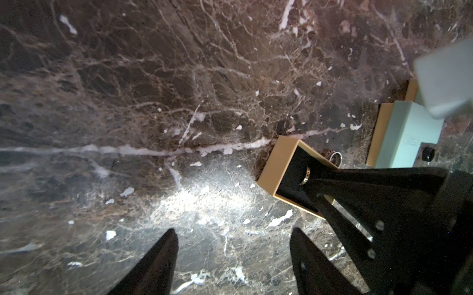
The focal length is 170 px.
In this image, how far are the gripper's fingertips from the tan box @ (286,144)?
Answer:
8.6cm
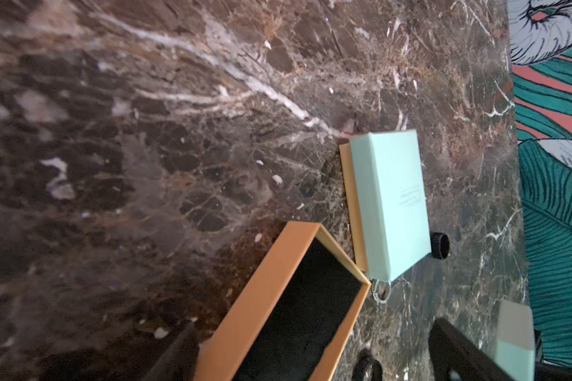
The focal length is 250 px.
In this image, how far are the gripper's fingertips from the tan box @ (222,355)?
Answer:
3.4cm
